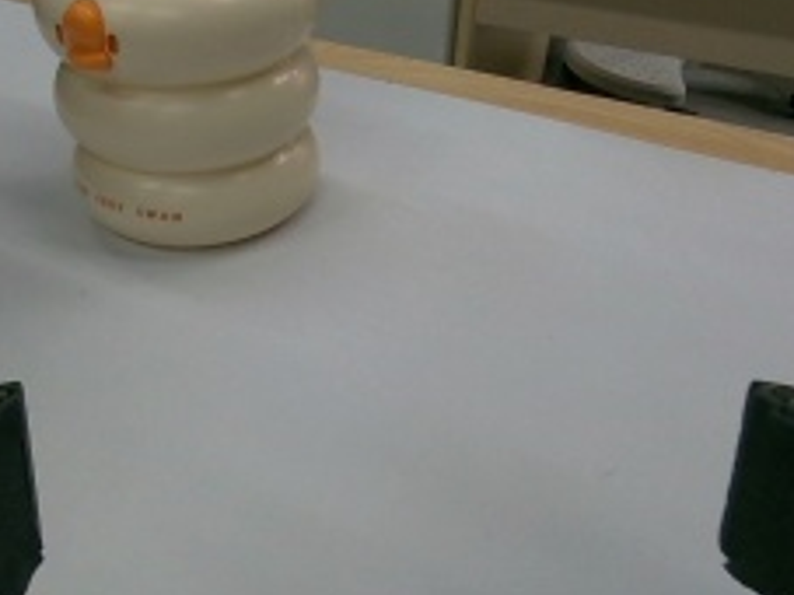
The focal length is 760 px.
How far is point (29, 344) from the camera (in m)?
0.262
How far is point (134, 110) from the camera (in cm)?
26.1
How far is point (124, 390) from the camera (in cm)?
24.5
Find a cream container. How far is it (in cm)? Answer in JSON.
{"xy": [187, 75], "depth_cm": 25.4}
